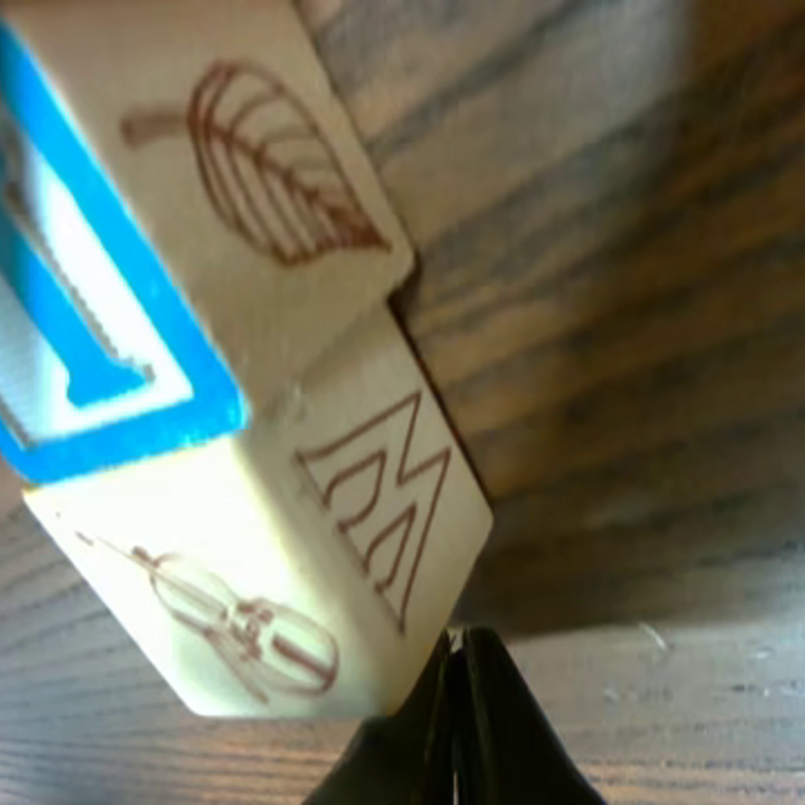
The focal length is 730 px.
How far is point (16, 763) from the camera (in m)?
0.198
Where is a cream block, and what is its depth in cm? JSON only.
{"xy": [271, 548], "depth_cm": 5.9}
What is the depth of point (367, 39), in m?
0.065
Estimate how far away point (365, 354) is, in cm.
7.2
